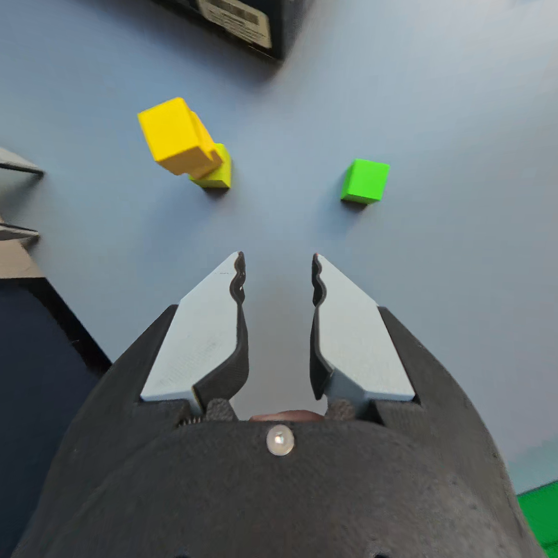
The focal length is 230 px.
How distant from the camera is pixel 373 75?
0.598 feet

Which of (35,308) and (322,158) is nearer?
(322,158)

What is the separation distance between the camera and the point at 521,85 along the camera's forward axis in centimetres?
18.0

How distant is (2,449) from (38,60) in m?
0.29

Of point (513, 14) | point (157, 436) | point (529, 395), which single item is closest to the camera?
point (157, 436)

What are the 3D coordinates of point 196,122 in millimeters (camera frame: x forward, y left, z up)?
(135, 48, 90)

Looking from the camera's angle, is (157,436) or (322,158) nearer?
(157,436)

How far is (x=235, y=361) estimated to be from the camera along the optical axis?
0.07 m

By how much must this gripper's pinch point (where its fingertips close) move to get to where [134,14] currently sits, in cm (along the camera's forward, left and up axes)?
(2.8, 11.1, 19.0)

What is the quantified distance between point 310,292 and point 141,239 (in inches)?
6.16

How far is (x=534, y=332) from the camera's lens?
0.21 m

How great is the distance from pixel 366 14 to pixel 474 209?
173 millimetres

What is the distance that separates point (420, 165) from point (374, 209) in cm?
4.9

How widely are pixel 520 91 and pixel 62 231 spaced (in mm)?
392

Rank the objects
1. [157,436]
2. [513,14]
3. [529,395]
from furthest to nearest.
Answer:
1. [529,395]
2. [513,14]
3. [157,436]

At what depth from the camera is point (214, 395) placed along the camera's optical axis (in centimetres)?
6.7

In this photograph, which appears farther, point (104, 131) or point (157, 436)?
point (104, 131)

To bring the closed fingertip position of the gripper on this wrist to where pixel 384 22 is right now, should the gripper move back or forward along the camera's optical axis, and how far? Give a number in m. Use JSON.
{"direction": "forward", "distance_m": 0.024}

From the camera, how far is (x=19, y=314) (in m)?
0.21

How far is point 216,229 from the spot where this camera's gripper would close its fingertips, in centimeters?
7.9

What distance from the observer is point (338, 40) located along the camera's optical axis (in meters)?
0.18

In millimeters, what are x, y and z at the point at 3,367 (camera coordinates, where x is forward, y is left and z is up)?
(182, 215, -69)

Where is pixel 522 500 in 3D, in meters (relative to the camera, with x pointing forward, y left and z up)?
(0.296, -0.309, -0.281)

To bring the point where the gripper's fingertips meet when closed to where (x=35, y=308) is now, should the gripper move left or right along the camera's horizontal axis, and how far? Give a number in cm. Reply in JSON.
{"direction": "left", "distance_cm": 23.0}

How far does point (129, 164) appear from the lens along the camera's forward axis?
0.20 m

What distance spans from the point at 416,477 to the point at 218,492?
0.122 feet

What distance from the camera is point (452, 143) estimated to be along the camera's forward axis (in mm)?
188
